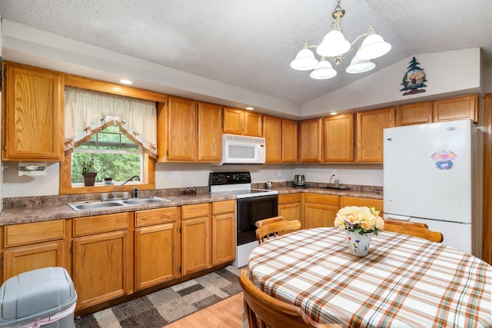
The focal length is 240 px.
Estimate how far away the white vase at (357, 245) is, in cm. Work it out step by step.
Edges: (345, 235), (372, 235)
True span ≈ 14.9 cm
Span in the image = 372 − 345 = 27 px
Distance = focal length × true span ÷ span in the image = 240 × 14.9 ÷ 27 = 132.4 cm
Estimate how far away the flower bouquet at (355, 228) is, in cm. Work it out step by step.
Edges: (359, 206), (359, 256)
True span ≈ 27.7 cm
Span in the image = 256 − 206 = 50 px
Distance = focal length × true span ÷ span in the image = 240 × 27.7 ÷ 50 = 133.0 cm
